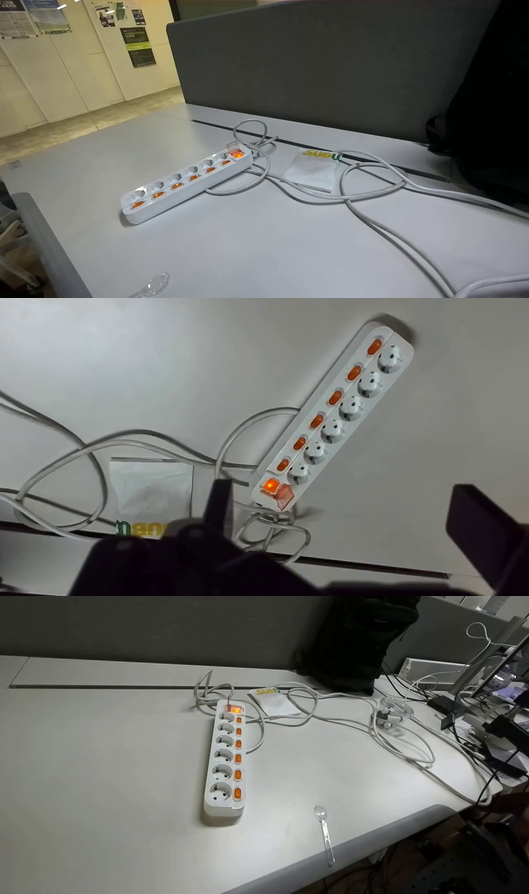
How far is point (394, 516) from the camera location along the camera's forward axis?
0.77 m

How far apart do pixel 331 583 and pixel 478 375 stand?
0.50m

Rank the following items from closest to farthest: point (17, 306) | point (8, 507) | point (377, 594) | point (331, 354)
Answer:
point (377, 594), point (17, 306), point (331, 354), point (8, 507)

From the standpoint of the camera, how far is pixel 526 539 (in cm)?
11.7

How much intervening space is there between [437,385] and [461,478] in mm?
215

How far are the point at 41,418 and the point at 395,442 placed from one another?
54.1 cm

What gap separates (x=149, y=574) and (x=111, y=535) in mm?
640

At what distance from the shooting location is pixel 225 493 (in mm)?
143

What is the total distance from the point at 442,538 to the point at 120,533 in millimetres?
627

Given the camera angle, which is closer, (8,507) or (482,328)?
(482,328)

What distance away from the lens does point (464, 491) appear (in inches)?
5.84

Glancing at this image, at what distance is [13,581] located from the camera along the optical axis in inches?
28.44

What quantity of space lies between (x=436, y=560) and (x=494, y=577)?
2.666 feet

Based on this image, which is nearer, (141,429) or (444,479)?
(141,429)

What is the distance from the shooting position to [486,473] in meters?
0.74

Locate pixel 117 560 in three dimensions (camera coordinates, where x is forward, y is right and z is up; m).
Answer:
(0.101, -0.037, -0.028)

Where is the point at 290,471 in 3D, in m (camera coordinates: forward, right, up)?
(0.624, 0.040, -0.038)

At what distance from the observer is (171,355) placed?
1.775 ft

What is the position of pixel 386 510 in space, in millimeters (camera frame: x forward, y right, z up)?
(757, 229, -119)

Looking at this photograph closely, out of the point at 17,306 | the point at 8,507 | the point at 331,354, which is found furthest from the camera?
the point at 8,507

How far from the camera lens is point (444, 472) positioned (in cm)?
72.7

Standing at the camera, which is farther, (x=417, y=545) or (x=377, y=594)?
(x=417, y=545)

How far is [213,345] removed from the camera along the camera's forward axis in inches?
21.30
